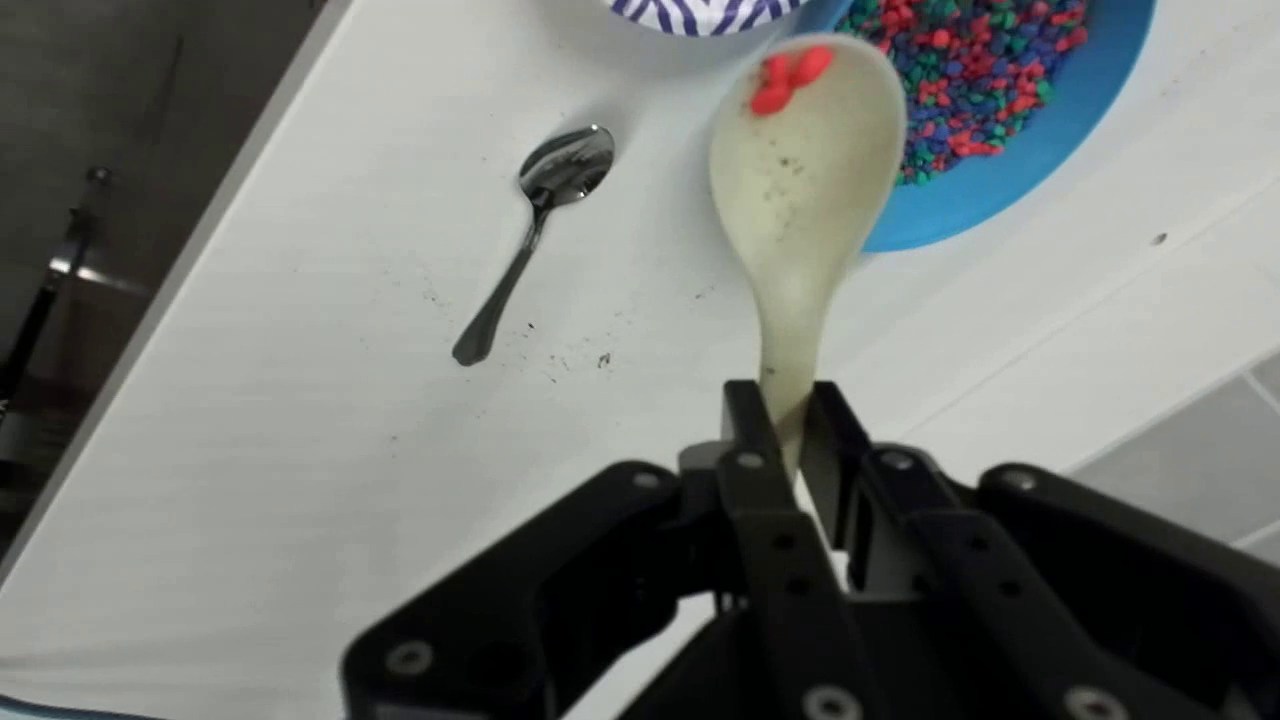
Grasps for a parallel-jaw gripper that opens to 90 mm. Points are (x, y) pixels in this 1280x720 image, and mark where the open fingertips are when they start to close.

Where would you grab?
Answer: [[484, 154], [621, 194]]

